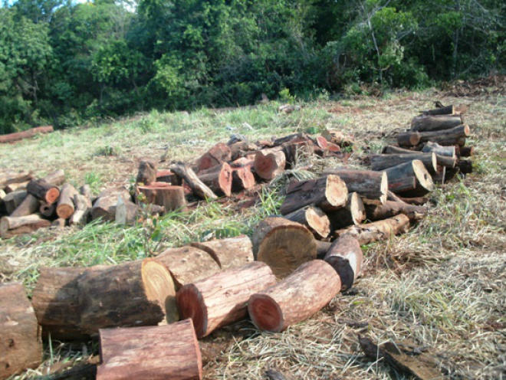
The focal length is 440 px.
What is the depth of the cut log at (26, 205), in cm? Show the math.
Edges: (31, 195), (12, 217)
Actual size: about 33.2 cm
Apparent size = sqrt((31 - 12)^2 + (217 - 195)^2) = 29 px
Depth = focal length * actual size / apparent size = 440 * 33.2 / 29 = 503.7 cm
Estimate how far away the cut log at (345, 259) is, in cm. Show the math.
Edges: (335, 240), (356, 279)
Actual size: about 31.5 cm
Apparent size = sqrt((356 - 335)^2 + (279 - 240)^2) = 44 px
Depth = focal length * actual size / apparent size = 440 * 31.5 / 44 = 315.0 cm
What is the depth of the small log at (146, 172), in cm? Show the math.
Edges: (146, 160), (146, 184)
Actual size: about 28.7 cm
Apparent size = 184 - 160 = 24 px
Depth = focal length * actual size / apparent size = 440 * 28.7 / 24 = 526.2 cm
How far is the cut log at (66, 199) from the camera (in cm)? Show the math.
Edges: (70, 184), (63, 219)
Actual size: about 38.8 cm
Apparent size = sqrt((70 - 63)^2 + (219 - 184)^2) = 36 px
Depth = focal length * actual size / apparent size = 440 * 38.8 / 36 = 474.2 cm
